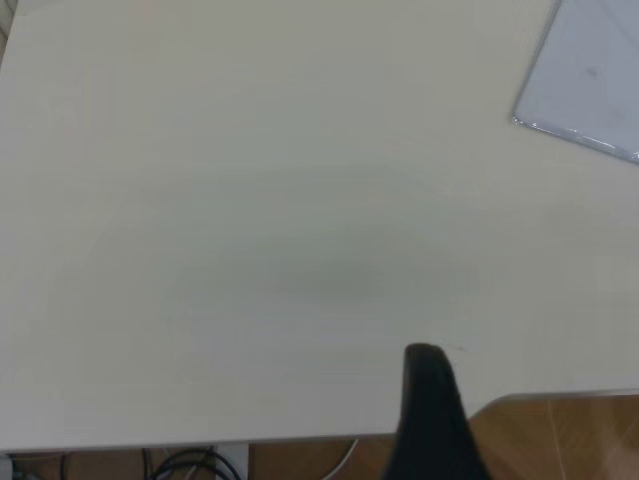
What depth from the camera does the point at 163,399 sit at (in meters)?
0.45

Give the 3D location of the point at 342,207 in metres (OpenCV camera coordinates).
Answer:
(0.014, -0.034, 0.519)

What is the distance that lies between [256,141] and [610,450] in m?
1.04

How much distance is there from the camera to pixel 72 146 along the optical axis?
1.788ft

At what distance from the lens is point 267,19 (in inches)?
24.03

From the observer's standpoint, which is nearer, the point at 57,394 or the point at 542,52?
the point at 57,394

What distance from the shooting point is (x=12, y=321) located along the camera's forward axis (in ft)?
1.56

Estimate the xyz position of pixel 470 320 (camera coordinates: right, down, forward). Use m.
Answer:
(0.112, 0.057, 0.477)

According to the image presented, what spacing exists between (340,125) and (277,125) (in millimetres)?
58

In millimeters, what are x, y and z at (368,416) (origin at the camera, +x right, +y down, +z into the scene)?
(7, 27, 98)

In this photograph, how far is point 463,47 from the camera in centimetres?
59.4

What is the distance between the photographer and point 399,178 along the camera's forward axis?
1.744ft

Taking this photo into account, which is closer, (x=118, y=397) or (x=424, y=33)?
(x=118, y=397)

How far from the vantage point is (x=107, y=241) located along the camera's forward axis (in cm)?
50.4

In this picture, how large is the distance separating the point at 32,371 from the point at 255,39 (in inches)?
14.13

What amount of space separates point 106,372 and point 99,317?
0.146ft

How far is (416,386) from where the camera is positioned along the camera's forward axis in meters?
0.11

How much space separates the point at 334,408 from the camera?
1.465ft

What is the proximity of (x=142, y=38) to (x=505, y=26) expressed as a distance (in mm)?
355

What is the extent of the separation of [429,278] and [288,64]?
251 millimetres
